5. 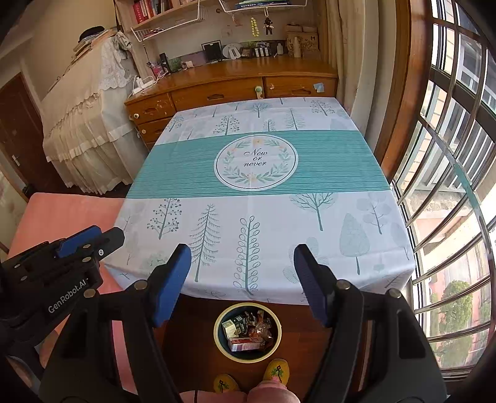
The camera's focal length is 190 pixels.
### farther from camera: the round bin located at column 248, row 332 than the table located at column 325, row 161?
Yep.

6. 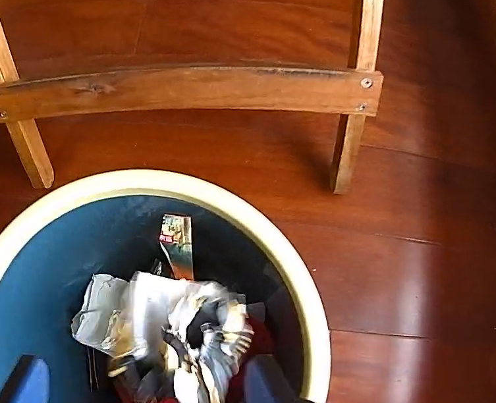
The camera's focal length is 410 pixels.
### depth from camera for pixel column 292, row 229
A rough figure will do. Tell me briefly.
51 cm from the camera.

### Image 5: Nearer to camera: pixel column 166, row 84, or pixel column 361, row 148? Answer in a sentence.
It looks like pixel column 361, row 148 is nearer.

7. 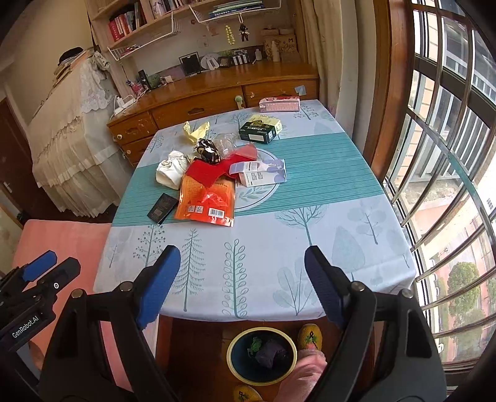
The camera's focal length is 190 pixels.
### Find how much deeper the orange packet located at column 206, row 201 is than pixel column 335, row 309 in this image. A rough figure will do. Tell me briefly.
Around 30 cm, I think.

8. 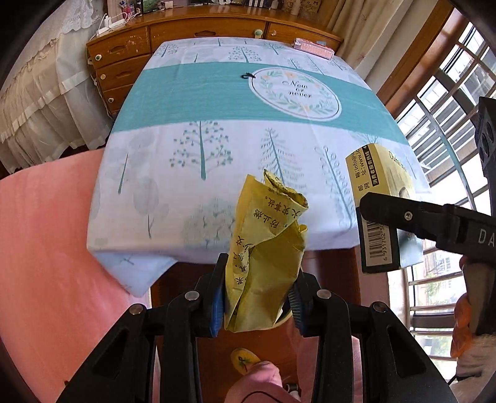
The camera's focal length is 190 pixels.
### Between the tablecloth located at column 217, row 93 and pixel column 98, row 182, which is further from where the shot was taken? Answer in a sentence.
It would be the tablecloth located at column 217, row 93.

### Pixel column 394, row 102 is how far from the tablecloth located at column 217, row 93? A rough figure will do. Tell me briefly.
approx 76 cm

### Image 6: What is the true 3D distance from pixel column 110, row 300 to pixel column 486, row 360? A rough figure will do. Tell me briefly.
Roughly 51 cm.

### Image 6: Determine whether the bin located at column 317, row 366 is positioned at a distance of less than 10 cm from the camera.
Nope.

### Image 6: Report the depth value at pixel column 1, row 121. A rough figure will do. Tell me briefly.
Around 38 cm.

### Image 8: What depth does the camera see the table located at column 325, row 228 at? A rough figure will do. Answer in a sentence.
That's 23 cm.

